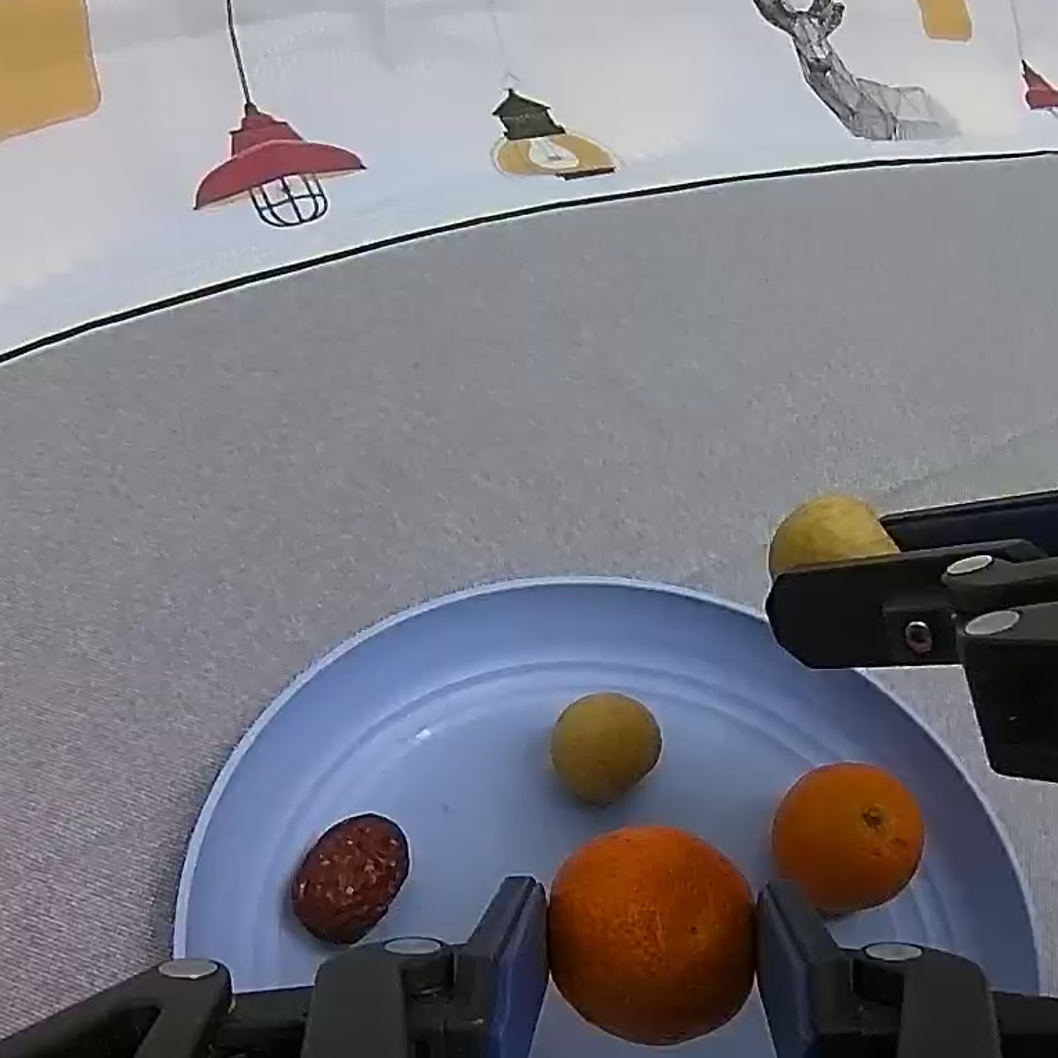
The horizontal direction the tangerine must move in the image to reach the blue plate near [357, 727] is left.
The way the tangerine must go, vertically in the frame, to land at the blue plate near [357, 727] is up.
For the yellow fruit near [607, 748] to get to the date, it must be dragged across the image to the left.
The way the yellow fruit near [607, 748] must go, vertically in the frame, to land at the tangerine is down.
the depth move for the tangerine to reach the date, relative to the camera, is farther
